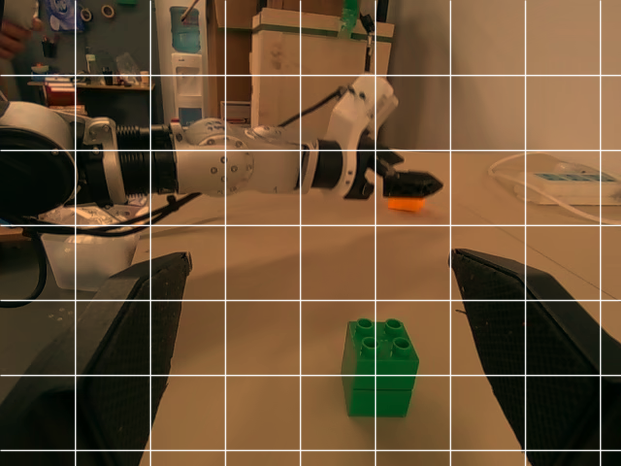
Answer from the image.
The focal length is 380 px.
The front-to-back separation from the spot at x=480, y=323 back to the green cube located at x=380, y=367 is 0.096 meters.
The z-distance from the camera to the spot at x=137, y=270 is 0.082 meters.
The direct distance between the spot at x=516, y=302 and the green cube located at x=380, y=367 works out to 0.122 meters.
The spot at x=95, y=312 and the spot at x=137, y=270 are 0.017 meters apart.
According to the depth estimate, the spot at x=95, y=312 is 0.067 meters from the camera.
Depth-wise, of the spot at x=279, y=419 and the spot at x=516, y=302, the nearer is the spot at x=516, y=302.
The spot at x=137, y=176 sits 0.288 meters from the camera.
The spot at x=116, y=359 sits 0.062 meters from the camera.
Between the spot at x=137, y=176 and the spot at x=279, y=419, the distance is 0.200 meters.
